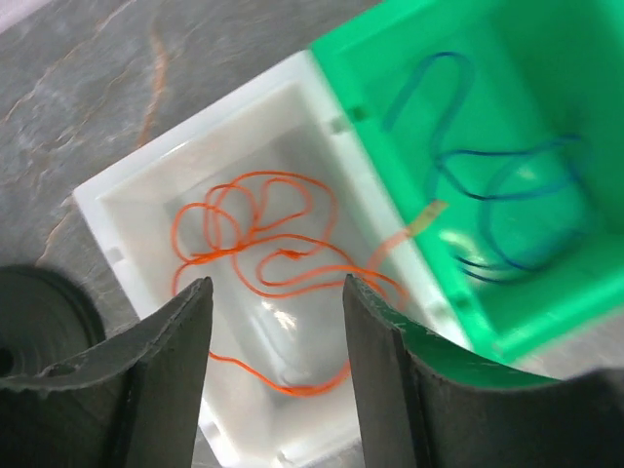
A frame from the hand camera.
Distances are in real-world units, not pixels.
Question: Can you measure the spot at (x=262, y=290) to the spot at (x=581, y=204)?
Answer: Around 7 inches.

Question: What's the straight distance from the spot at (x=56, y=373) over to the spot at (x=231, y=241)?
Answer: Around 7 inches.

Question: What's the 3D distance the spot at (x=173, y=163) to the spot at (x=78, y=68)?
Answer: Around 5 inches.

Question: I need to know if the spot at (x=56, y=373) is closer than 2 inches to the camera.
Answer: No.

